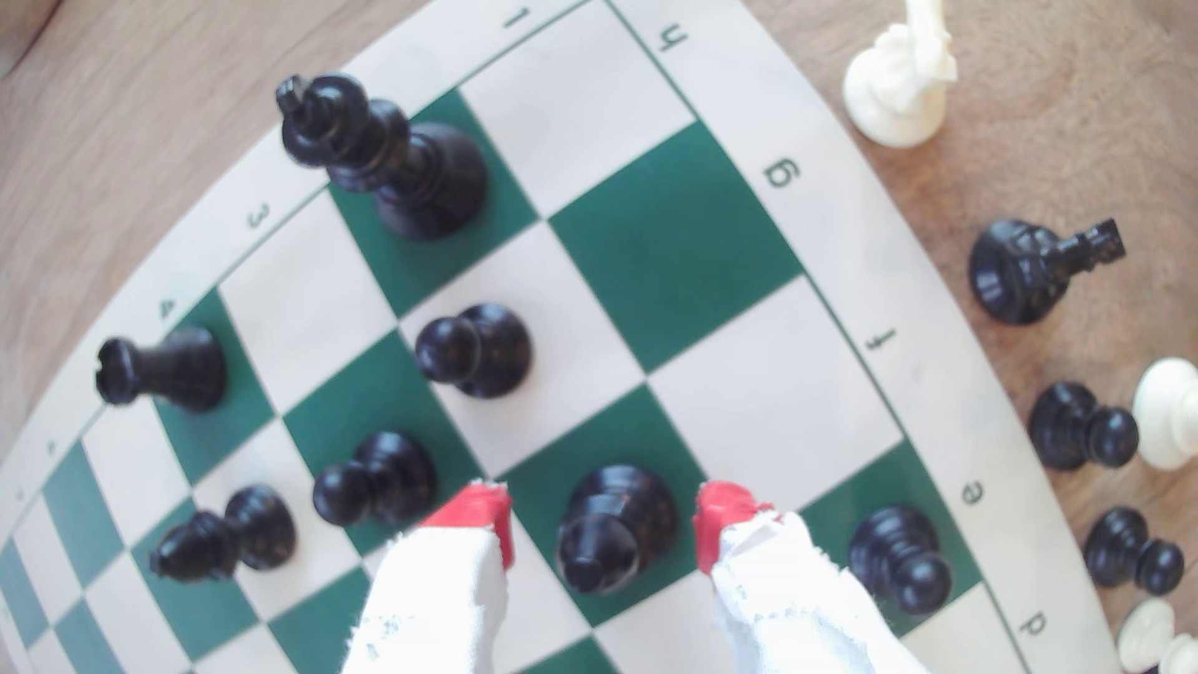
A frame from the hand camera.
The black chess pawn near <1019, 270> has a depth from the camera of 122 mm.
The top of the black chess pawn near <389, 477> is 29 mm above the work surface.
